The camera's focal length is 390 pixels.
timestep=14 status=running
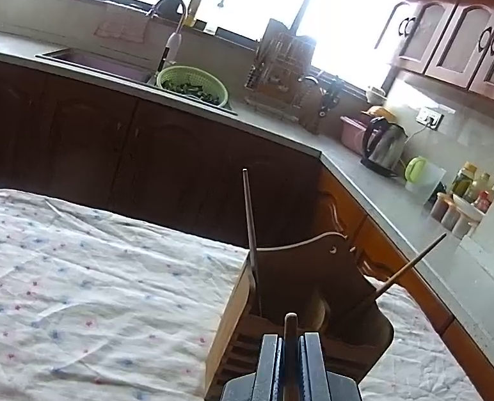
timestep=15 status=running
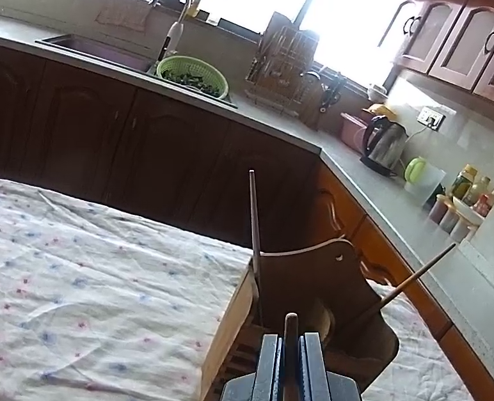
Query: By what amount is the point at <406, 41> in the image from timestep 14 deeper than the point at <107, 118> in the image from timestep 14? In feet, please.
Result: 1 ft
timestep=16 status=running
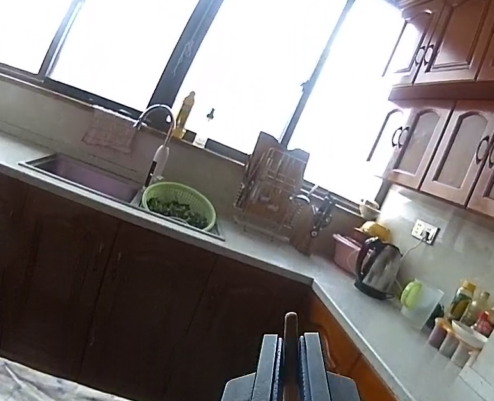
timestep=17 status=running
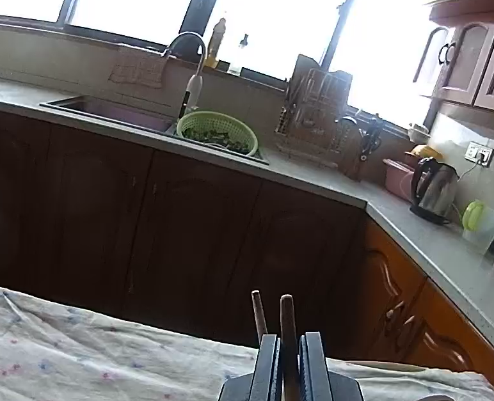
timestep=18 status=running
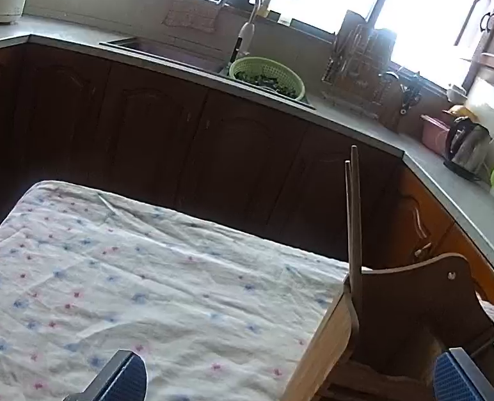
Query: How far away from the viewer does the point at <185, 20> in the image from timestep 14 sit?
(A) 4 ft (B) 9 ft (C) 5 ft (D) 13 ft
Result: (C)
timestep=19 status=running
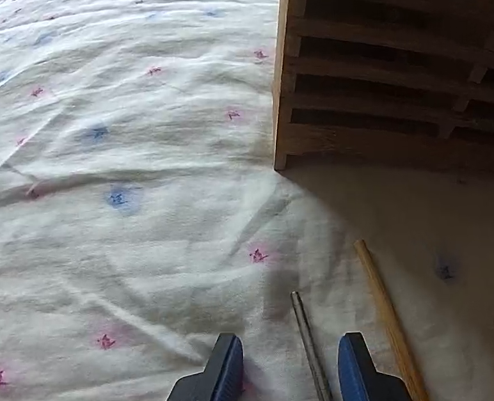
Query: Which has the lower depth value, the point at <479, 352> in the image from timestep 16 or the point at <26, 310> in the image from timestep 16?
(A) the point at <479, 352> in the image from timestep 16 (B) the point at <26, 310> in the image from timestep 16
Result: (A)
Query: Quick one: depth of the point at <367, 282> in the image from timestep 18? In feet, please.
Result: 1 ft
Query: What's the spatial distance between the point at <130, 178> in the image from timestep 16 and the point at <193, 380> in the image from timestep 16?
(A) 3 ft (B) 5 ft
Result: (A)
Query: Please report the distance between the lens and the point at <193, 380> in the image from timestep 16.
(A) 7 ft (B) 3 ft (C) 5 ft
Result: (C)
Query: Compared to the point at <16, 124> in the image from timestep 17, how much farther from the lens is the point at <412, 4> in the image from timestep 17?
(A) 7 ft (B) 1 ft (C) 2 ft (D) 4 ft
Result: (C)
